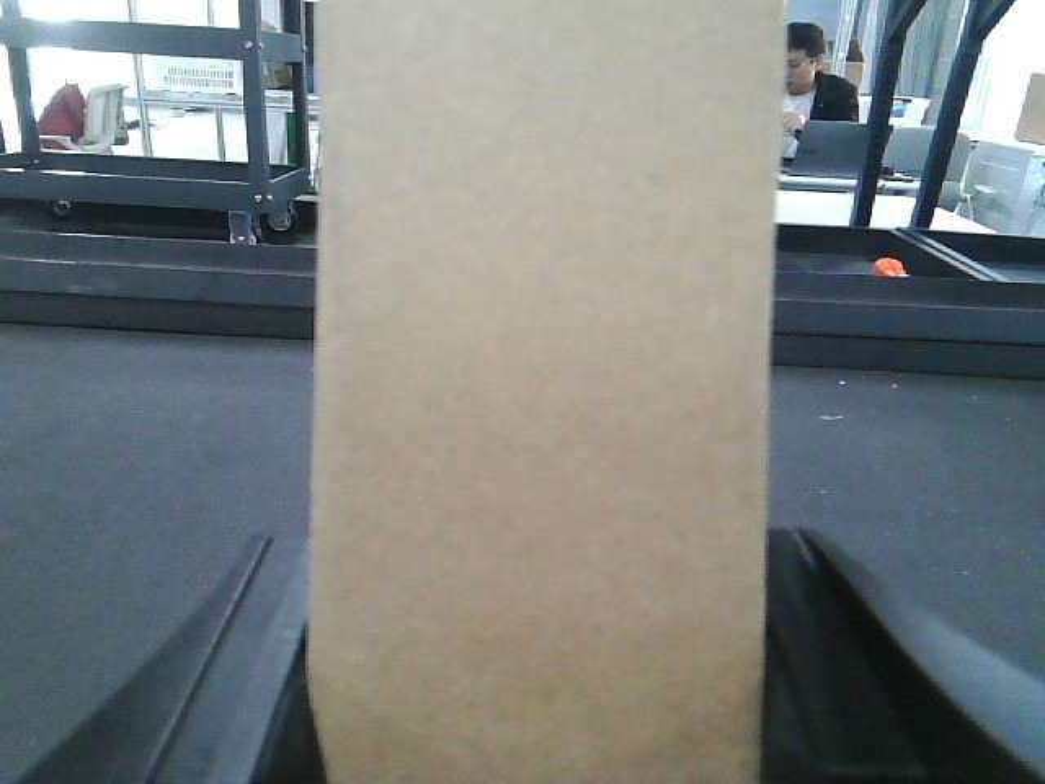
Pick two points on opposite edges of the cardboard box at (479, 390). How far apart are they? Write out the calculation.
Actual span ~ 5.0 cm
Opposite edges: (315, 388), (768, 394)
Span in the image = sqrt((768 - 315)**2 + (394 - 388)**2) = 453 px
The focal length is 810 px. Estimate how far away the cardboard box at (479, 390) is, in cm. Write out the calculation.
Depth = focal length * actual span / span in the image = 810 * 5.0 / 453 = 8.9 cm
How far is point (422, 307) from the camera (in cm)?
8.8
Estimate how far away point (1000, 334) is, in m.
0.882
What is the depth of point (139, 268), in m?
0.927
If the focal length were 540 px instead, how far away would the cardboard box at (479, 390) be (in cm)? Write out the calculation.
Depth = focal length * actual span / span in the image = 540 * 5.0 / 453 = 6.0 cm
